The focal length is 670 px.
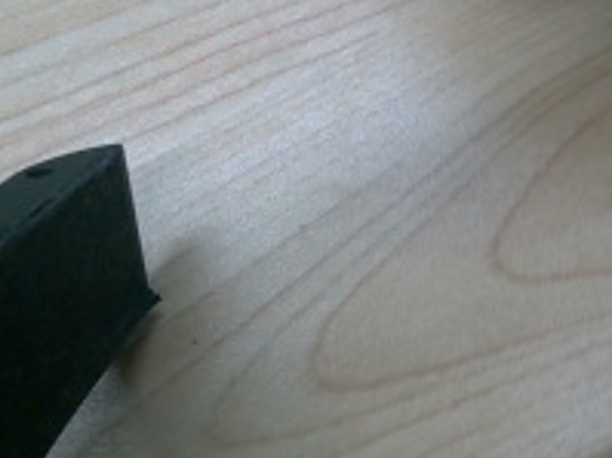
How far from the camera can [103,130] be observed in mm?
113

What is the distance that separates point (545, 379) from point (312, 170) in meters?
0.047

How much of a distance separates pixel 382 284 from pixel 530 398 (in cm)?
2.6

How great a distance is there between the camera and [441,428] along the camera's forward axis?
0.090 metres

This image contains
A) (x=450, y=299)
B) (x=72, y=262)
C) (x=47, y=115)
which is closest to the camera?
(x=72, y=262)

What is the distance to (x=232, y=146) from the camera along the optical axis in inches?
4.27

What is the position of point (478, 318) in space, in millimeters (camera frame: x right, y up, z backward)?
(25, -13, -93)

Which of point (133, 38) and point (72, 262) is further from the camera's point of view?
point (133, 38)

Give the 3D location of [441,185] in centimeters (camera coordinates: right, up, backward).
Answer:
(2.1, 0.7, -10.1)

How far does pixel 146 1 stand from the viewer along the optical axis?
12.0cm

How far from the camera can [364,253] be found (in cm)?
9.9

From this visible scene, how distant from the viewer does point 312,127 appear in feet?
0.352

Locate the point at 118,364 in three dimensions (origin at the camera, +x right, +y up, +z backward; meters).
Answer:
(-0.025, -0.019, -0.100)

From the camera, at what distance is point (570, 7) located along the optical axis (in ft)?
0.352

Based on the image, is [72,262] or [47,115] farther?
[47,115]

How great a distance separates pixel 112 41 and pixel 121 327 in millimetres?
57

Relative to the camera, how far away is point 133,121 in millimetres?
113

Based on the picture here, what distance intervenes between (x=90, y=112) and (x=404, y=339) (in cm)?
6.3

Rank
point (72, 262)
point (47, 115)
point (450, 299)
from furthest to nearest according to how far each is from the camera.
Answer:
point (47, 115) > point (450, 299) > point (72, 262)

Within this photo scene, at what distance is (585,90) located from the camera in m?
0.102

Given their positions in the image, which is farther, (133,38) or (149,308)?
(133,38)

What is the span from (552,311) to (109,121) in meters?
0.075

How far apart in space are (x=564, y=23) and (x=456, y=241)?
0.043 metres
